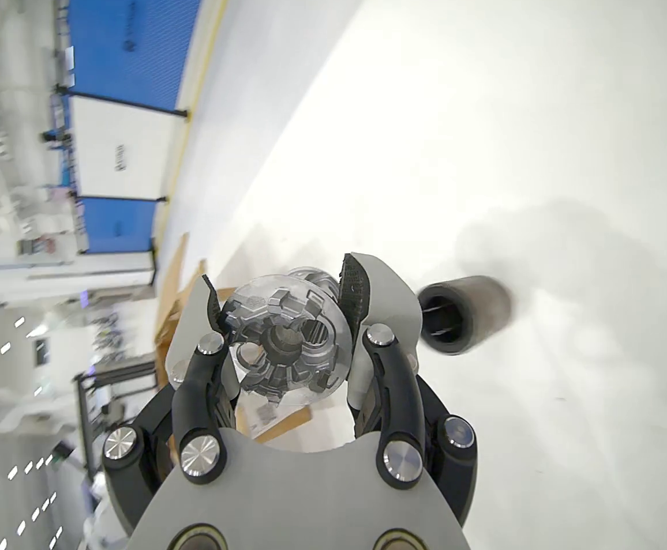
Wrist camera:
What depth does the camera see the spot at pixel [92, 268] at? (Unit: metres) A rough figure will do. 3.88 m
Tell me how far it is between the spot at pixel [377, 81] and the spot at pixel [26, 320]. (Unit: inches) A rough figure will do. 260 in
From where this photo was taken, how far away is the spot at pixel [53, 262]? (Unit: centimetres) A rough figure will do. 356 cm
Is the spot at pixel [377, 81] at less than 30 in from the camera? yes
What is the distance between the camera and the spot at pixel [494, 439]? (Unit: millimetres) 241 mm
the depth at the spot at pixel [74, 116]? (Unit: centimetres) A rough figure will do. 228 cm
